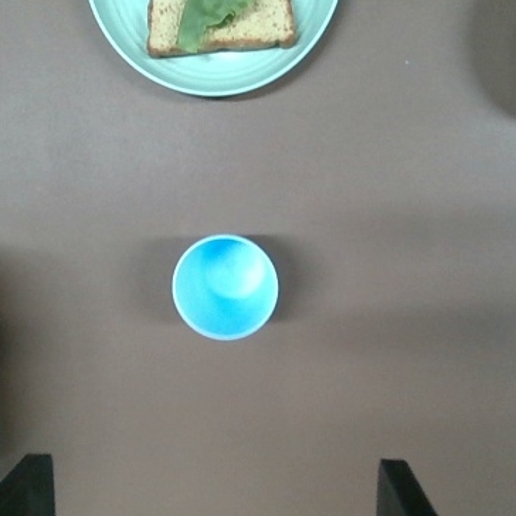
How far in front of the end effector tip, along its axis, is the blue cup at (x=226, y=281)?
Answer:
319mm
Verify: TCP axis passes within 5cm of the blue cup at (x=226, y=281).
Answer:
yes
